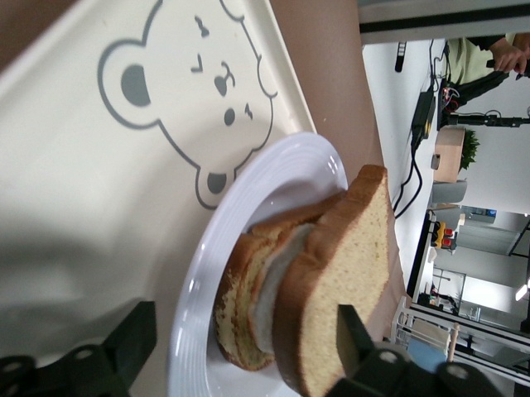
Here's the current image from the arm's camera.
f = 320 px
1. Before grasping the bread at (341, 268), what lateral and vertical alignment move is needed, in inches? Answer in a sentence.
You'd go 2.2 inches to the right and 0.7 inches up.
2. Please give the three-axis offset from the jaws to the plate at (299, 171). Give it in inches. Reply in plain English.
Roughly 1.2 inches to the right, 3.1 inches up and 2.1 inches forward.
